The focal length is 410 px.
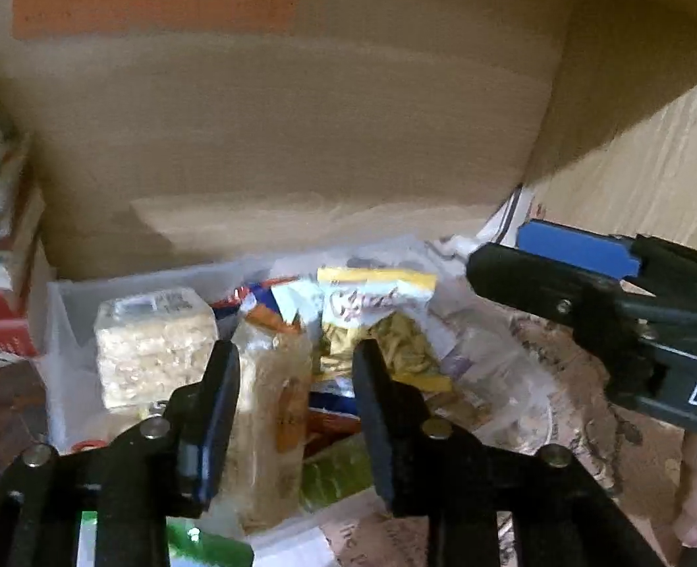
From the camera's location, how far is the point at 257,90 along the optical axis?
10.70 inches

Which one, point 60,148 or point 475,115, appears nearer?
point 60,148

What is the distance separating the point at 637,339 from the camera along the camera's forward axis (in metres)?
0.075

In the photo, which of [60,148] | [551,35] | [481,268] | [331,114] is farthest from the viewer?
[551,35]

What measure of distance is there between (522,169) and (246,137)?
1.103ft

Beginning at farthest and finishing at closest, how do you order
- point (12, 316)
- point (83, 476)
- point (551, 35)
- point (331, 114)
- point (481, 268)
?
point (551, 35), point (331, 114), point (12, 316), point (481, 268), point (83, 476)

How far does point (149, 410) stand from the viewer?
0.455 ft

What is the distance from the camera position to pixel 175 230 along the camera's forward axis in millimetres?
317

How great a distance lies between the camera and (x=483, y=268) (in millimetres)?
130

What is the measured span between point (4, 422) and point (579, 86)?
58.2cm

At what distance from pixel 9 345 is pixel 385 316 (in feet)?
0.788

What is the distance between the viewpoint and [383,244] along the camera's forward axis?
42.4cm

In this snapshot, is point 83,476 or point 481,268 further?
point 481,268

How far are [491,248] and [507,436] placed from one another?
0.641 feet

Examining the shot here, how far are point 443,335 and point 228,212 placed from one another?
21.6cm

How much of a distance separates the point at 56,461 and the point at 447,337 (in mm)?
178

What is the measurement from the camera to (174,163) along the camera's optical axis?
0.280 meters

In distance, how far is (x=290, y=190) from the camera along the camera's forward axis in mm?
342

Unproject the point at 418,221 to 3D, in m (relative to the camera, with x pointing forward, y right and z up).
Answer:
(0.435, 0.077, 0.066)

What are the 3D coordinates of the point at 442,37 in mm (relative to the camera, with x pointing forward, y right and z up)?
(302, 89, 212)

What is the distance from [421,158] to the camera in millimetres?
381

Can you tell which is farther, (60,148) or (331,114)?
(331,114)

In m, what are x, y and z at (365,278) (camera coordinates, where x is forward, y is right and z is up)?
(0.217, 0.009, 0.003)
